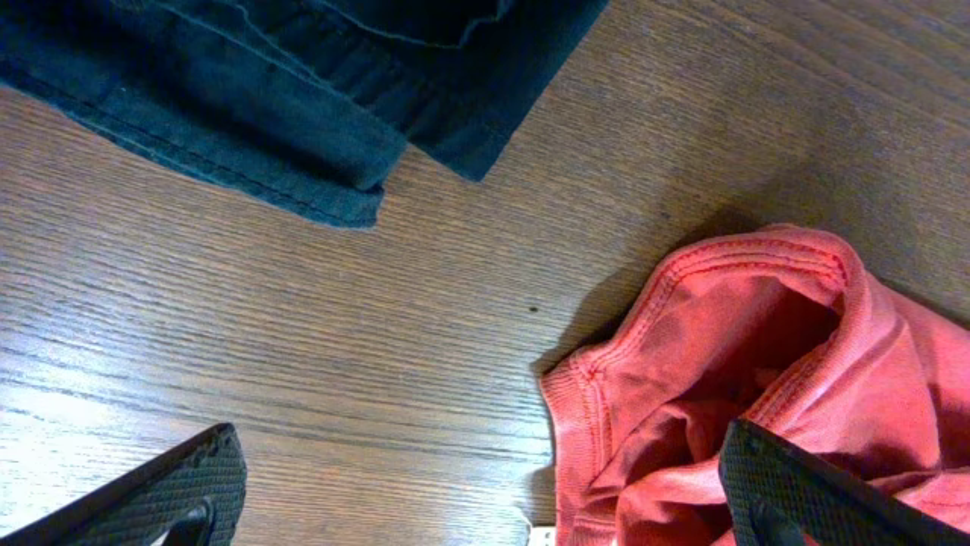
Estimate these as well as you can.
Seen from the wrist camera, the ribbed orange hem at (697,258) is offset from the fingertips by 7 cm to the right.
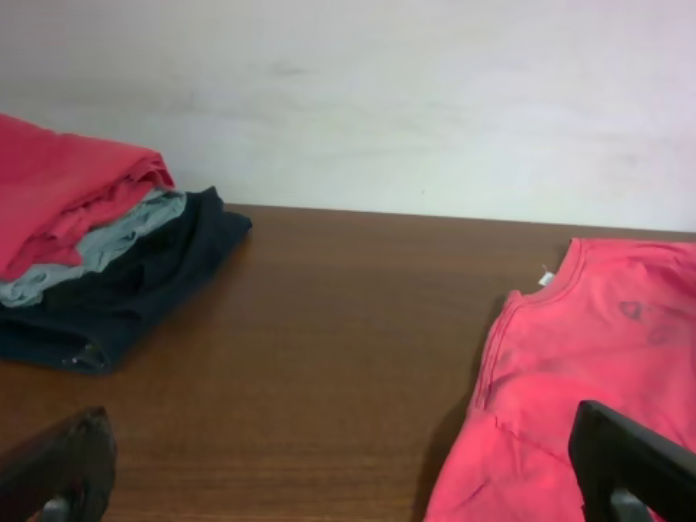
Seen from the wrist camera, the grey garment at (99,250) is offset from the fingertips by 21 cm to the left.
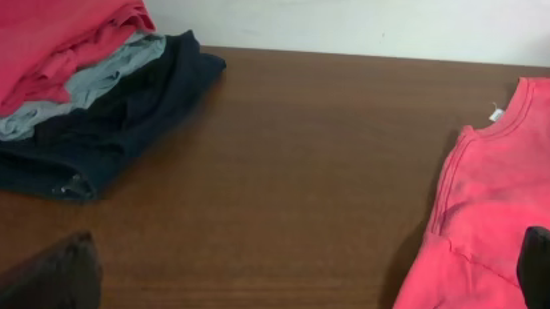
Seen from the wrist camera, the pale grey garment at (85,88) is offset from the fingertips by 21 cm to the left.
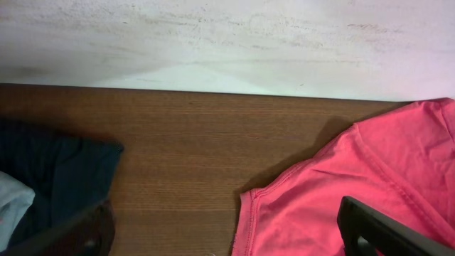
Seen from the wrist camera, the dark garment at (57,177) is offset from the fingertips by 16 cm to the left.
